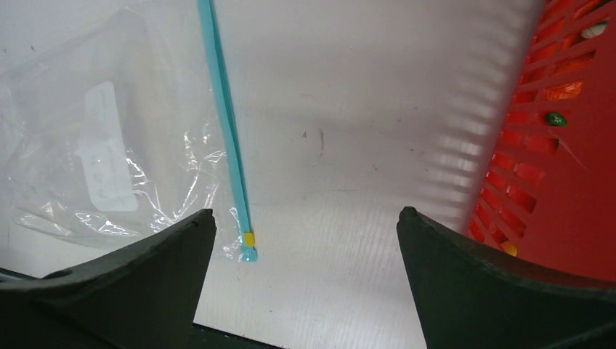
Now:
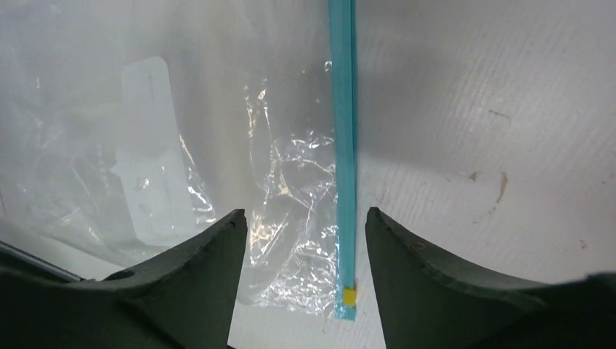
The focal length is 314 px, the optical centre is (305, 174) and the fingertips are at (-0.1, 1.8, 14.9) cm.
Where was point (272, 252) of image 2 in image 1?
[190, 207]
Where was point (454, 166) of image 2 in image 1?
[292, 131]
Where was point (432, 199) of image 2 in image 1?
[285, 154]
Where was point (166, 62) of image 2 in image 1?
[113, 85]
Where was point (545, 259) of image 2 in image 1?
[358, 183]
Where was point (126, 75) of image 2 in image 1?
[87, 97]
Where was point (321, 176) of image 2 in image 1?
[216, 148]
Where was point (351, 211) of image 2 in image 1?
[237, 171]
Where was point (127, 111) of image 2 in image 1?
[87, 121]
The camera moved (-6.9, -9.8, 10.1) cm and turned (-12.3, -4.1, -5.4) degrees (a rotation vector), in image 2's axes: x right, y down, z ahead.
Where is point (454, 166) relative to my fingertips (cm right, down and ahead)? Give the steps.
In image 1: (292, 131)
Lens distortion: small
Without the rotation = (292, 131) rotated by (12.3, 4.1, 5.4) degrees = (322, 59)
Disparity in x = 322 - 454 = -132 px
Pixels from centre = 322 - 305 = 17 px
Depth = (focal length · move right - pixels from centre · move ahead) / disparity = (314 · (-6.9) - 17 · 10.1) / (-132) = (-2166.6 - 171.7) / (-132) = -2338.3 / (-132) = 17.7 cm
Right of the camera = (x - centre x) · depth / focal length = (454 - 305) · 17.7 / 314 = 8.4 cm
Down from the camera = (y - centre y) · depth / focal length = (166 - 174) · 17.7 / 314 = -0.5 cm
From the fingertips = (right, down, depth) - fingertips = (8.4, -0.5, 17.7) - (-0.1, 1.8, 14.9) = (8.5, -2.3, 2.8) cm
Is that point where the fingertips would close? no
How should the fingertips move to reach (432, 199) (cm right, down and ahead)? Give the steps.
In image 1: (285, 154)
Lens distortion: small
Without the rotation = (285, 154) rotated by (12.3, 4.1, 5.4) degrees = (313, 84)
Disparity in x = 313 - 432 = -119 px
Pixels from centre = 313 - 305 = 8 px
Depth = (focal length · move right - pixels from centre · move ahead) / disparity = (314 · (-6.9) - 8 · 10.1) / (-119) = (-2166.6 - 80.8) / (-119) = -2247.4 / (-119) = 18.9 cm
Right of the camera = (x - centre x) · depth / focal length = (432 - 305) · 18.9 / 314 = 7.6 cm
Down from the camera = (y - centre y) · depth / focal length = (199 - 174) · 18.9 / 314 = 1.5 cm
From the fingertips = (right, down, depth) - fingertips = (7.6, 1.5, 18.9) - (-0.1, 1.8, 14.9) = (7.7, -0.3, 4.0) cm
Is that point where the fingertips would close? no
